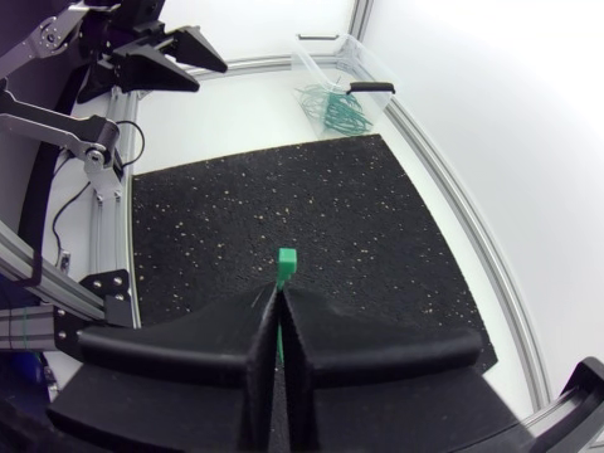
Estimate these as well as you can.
Q1. Range to the point at (422, 233), in m? Just the number.
A1. 0.545

Q2. The point at (120, 181) is how far from the camera, in m? Just the number.
A2. 0.461

Q3. Range to the point at (122, 103), in m? Just the number.
A3. 0.594

Q4. Please give distance of the point at (492, 50) from the point at (185, 103). (in m) Just the number.
A4. 0.748

